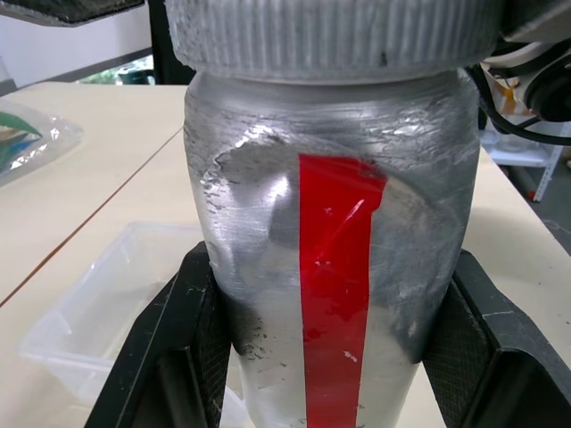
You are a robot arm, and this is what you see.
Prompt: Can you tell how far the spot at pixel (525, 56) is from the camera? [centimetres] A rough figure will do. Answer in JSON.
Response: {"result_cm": 22}

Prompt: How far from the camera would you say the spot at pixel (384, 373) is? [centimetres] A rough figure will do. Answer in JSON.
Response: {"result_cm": 7}

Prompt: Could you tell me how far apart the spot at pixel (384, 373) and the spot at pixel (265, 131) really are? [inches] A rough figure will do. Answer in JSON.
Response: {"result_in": 2}

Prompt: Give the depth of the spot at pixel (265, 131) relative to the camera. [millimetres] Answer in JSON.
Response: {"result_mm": 55}

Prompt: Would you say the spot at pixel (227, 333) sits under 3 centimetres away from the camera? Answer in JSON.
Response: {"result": false}

